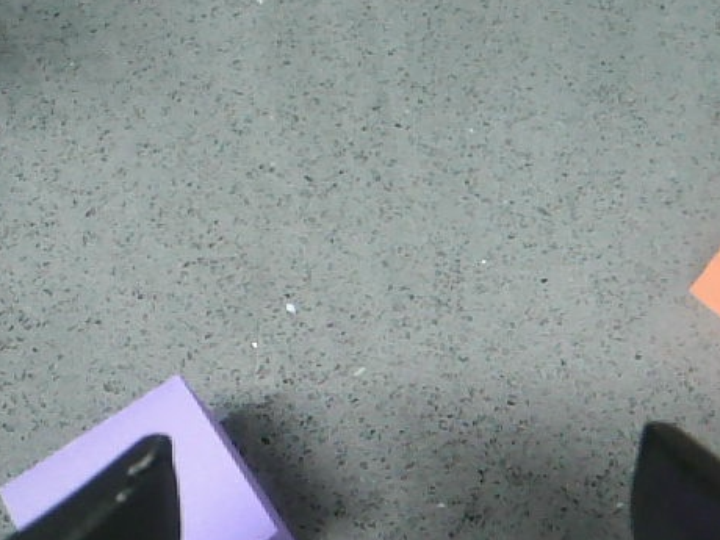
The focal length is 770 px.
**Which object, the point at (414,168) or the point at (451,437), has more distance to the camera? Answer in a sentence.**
It would be the point at (414,168).

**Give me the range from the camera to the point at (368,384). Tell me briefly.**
Around 12.1 inches.

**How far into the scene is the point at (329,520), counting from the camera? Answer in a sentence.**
Its depth is about 11.3 inches.

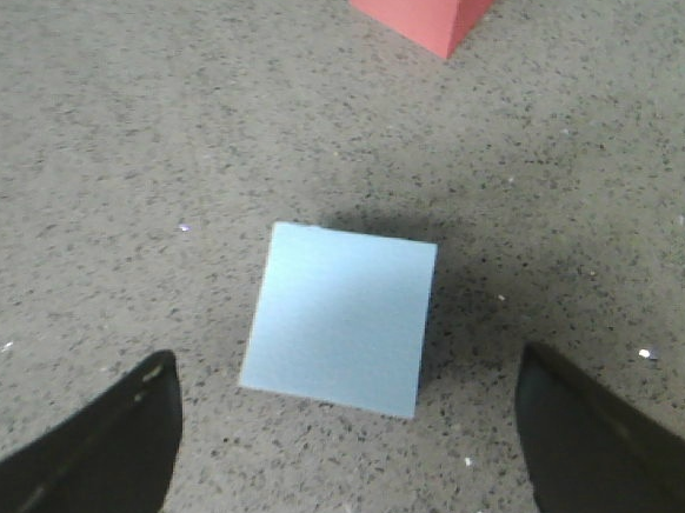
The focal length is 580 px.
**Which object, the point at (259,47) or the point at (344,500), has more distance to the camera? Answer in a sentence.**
It would be the point at (259,47).

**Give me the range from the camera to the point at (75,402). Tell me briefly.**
Around 10.2 inches.

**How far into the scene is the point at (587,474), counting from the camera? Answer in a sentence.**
Its depth is about 3.4 inches.

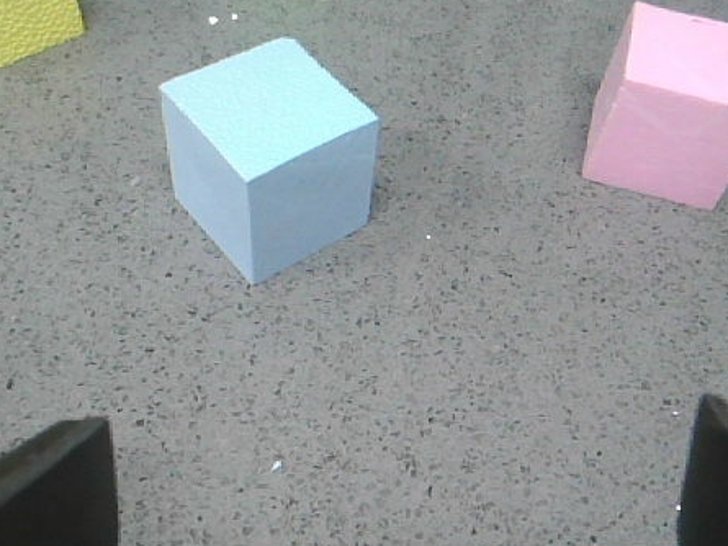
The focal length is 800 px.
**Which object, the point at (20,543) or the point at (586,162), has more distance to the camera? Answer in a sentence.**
It would be the point at (586,162).

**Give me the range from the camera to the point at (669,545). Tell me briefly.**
Around 10.6 inches.

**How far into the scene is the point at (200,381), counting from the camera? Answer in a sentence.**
Its depth is about 11.6 inches.

